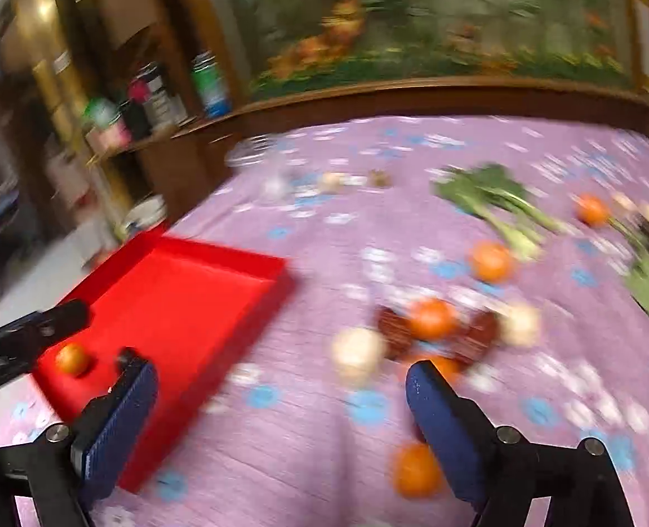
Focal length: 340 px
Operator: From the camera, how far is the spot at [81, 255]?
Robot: Measured from the camera, the spot at [81, 255] is 2.293 m away.
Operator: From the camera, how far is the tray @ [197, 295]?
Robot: Measured from the camera, the tray @ [197, 295] is 0.330 m away.
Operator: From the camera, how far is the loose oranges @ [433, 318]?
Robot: Measured from the camera, the loose oranges @ [433, 318] is 0.232 m away.
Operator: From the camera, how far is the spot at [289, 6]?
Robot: Measured from the camera, the spot at [289, 6] is 1.112 m away.
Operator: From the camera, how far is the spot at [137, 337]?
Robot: Measured from the camera, the spot at [137, 337] is 0.293 m away.
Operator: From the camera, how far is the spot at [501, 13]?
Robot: Measured from the camera, the spot at [501, 13] is 0.908 m away.
